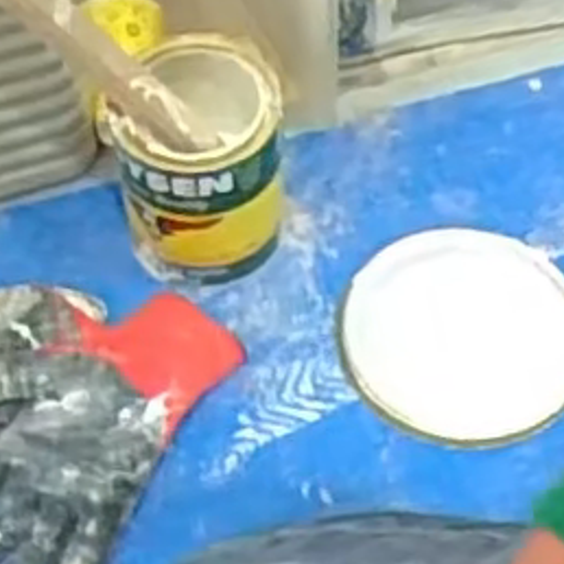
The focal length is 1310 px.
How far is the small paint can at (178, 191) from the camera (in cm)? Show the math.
Edges: (193, 34), (193, 281)
Actual size ~ 15.6 cm
Size in pixels = 281 - 34 = 247 px
Distance = focal length * actual size / size in pixels = 1310 * 15.6 / 247 = 82.7 cm
